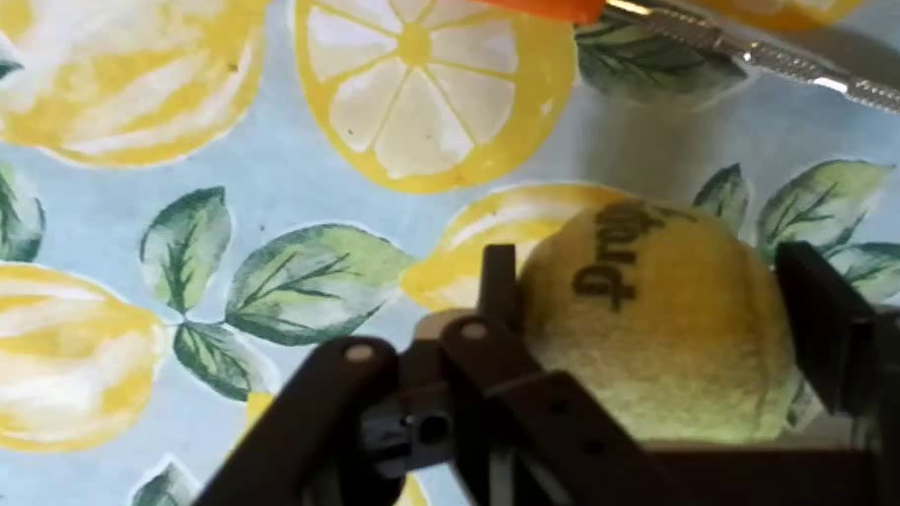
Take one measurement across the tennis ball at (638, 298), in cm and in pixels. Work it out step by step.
Actual size ≈ 6.2 cm
Endpoints: (554, 232), (787, 416)
Size in the image = √((787 - 554)² + (416 - 232)²) = 297 px
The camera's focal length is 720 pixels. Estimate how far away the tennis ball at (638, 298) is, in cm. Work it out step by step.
Distance = focal length × actual size / size in the image = 720 × 6.2 / 297 = 15.0 cm
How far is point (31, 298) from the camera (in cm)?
21.9
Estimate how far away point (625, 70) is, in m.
0.190
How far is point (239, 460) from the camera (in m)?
0.092
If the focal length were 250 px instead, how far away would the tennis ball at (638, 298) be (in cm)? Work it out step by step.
Distance = focal length × actual size / size in the image = 250 × 6.2 / 297 = 5.2 cm
